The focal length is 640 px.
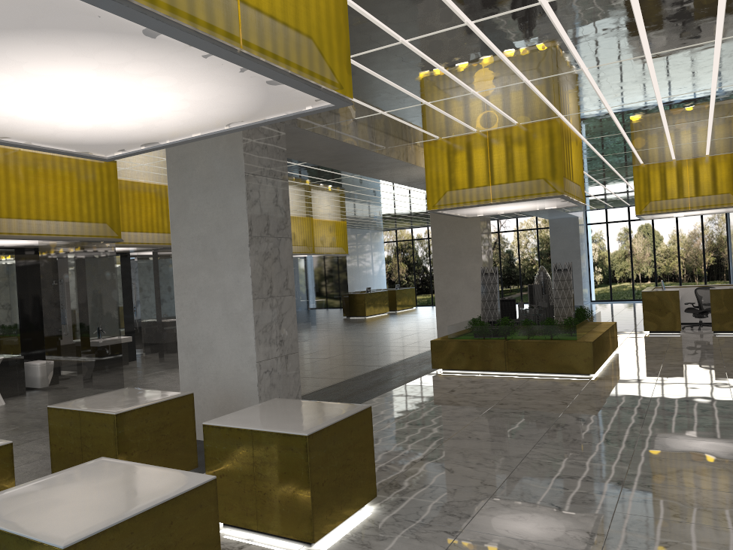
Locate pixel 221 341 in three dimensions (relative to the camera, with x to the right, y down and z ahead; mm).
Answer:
(-2342, 1085, 10283)

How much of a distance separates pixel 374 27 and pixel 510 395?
8.36 metres

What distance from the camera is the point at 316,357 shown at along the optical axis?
21.5m

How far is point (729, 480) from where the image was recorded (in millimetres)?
8727

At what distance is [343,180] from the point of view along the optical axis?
73.7 ft

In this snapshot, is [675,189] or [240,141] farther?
[675,189]

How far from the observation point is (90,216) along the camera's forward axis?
48.1ft

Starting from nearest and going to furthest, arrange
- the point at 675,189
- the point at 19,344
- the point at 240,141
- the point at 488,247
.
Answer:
the point at 240,141 < the point at 19,344 < the point at 488,247 < the point at 675,189

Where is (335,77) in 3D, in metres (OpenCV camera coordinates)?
(-0.26, -1.64, 5.45)

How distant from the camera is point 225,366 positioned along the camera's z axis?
10269 millimetres

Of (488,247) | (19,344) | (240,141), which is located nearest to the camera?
(240,141)

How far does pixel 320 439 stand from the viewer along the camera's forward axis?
21.1ft

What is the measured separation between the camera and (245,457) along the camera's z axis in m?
6.48

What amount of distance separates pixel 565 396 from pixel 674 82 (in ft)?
20.6

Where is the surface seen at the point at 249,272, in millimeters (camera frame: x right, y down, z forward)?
(-1826, -39, 10030)

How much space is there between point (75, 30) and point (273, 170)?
7.41 meters

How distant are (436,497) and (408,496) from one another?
0.31 m

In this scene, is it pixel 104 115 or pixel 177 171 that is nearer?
pixel 104 115

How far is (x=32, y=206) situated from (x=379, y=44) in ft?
27.8

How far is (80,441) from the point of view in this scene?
7482 millimetres

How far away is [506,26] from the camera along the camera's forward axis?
9.52m

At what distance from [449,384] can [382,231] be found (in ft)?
118
